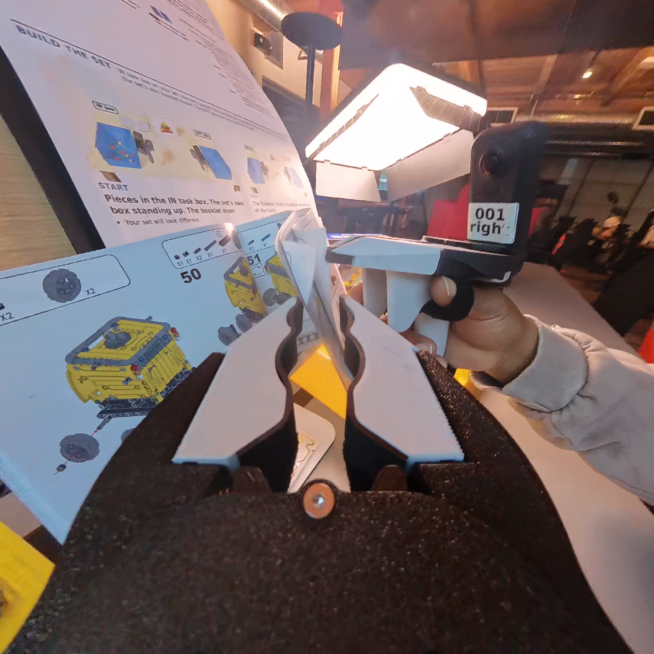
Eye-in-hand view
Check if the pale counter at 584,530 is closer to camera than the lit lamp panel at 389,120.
yep
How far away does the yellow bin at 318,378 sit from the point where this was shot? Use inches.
17.3 inches
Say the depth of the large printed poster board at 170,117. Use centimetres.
20.5 centimetres
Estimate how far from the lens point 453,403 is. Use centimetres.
7.7 centimetres
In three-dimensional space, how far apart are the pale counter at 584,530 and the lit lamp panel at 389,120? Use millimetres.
627 millimetres
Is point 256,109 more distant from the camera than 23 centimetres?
yep
